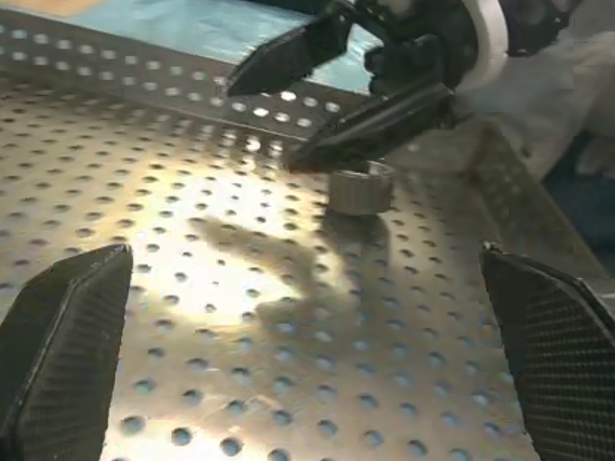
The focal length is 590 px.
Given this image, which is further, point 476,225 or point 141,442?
point 476,225

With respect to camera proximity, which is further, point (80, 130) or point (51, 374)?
point (80, 130)

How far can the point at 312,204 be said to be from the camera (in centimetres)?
30.4

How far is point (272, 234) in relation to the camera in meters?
0.269

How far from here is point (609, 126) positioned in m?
0.473

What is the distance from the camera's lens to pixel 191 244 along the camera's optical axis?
24.7 centimetres

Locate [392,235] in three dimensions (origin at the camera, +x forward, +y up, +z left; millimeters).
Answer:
(295, -2, -42)

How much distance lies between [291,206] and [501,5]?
5.40 inches

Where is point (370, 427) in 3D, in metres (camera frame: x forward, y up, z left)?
(0.185, -0.062, -0.019)

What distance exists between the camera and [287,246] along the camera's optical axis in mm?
264

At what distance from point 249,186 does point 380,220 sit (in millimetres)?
71

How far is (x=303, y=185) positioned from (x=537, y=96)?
0.245 meters

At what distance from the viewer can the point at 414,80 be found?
10.59 inches

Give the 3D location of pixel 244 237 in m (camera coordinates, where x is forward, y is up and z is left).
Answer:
(0.263, -0.003, 0.029)

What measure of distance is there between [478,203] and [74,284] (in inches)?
12.19

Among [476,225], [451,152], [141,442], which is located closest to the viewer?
[141,442]

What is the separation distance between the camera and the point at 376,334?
22.6 cm

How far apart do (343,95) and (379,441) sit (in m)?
0.248

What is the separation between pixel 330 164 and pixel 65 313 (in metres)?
0.209

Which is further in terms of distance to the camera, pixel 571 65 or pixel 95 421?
pixel 571 65

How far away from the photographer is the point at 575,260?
0.278 meters

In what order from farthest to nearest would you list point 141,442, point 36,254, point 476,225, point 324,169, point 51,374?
point 476,225
point 324,169
point 36,254
point 141,442
point 51,374

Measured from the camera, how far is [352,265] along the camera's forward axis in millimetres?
263
